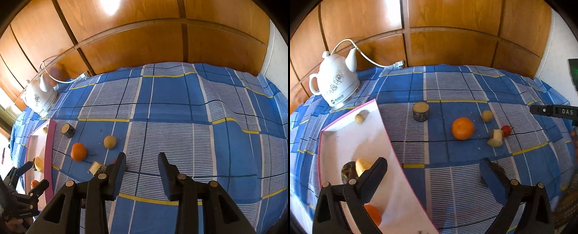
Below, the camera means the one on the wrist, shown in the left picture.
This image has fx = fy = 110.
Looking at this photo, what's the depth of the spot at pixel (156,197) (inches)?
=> 6.1 inches
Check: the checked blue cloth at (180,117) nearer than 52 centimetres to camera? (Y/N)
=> Y
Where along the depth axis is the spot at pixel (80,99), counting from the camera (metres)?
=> 0.335 metres
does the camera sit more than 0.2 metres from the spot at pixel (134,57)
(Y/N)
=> Y
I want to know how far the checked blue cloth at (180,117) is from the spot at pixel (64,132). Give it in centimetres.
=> 28.8 centimetres
